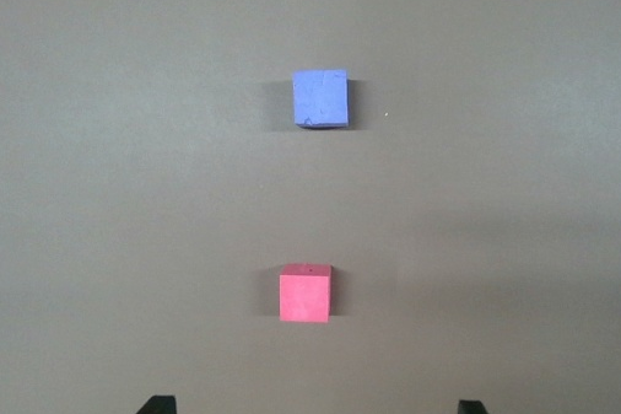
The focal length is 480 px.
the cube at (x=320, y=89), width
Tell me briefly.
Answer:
To fit around the cube at (x=320, y=89), the fingers should spread 6.0 centimetres.
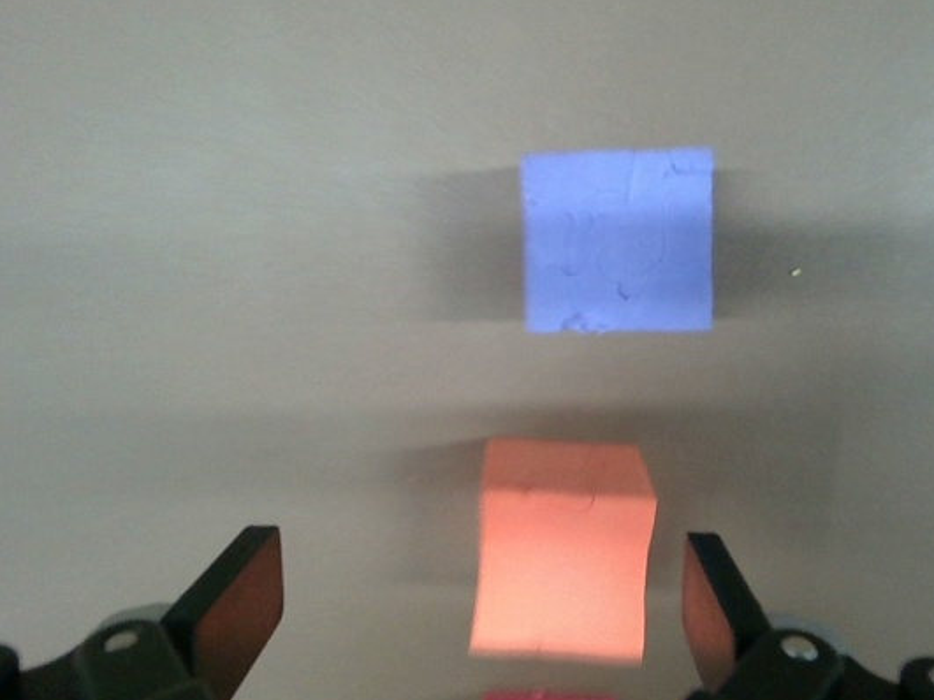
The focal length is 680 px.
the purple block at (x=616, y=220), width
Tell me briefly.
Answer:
To fit around the purple block at (x=616, y=220), the fingers should spread 6.2 centimetres.
